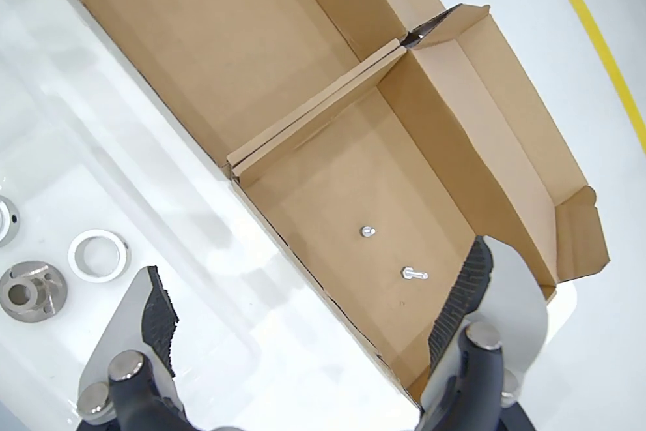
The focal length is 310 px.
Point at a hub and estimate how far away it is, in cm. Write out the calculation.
Pixel: (30, 293)
Edge pixels: (32, 261), (32, 323)
Span in pixels = 323 - 261 = 62 px
Real span ≈ 5.5 cm
Distance = focal length × real span / span in pixels = 310 × 5.5 / 62 = 27.5 cm
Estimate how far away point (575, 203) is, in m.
0.467
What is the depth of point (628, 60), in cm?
137.8
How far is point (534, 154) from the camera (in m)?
0.469
